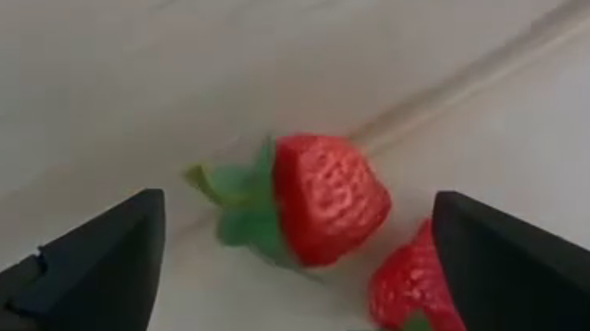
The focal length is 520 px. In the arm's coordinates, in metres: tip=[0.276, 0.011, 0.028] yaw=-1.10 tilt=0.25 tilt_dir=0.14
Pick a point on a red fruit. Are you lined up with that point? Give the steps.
Red fruit: at (333, 197)
Where the gripper would land: (299, 208)
Error right in the picture ≈ 0.007 m
Error up in the picture ≈ 0.002 m
Picture right, in the arm's axes = (cos(yaw), sin(yaw)) = (cos(-1.10), sin(-1.10)) = (0.454, -0.891)
Picture up, in the arm's axes = (-sin(yaw), cos(yaw)) = (0.891, 0.454)
Move = error right × picture right + error up × picture up = 0.007 × (0.454, -0.891) + 0.002 × (0.891, 0.454) = (0.005, -0.005) m
Goal = tip + move = (0.276, 0.011) + (0.005, -0.005) = (0.281, 0.006) m
Length of the move = √(0.005² + (-0.005)²) = 0.007 m
Lined up (within 0.02 m)? 0.007 < 0.02, so yes
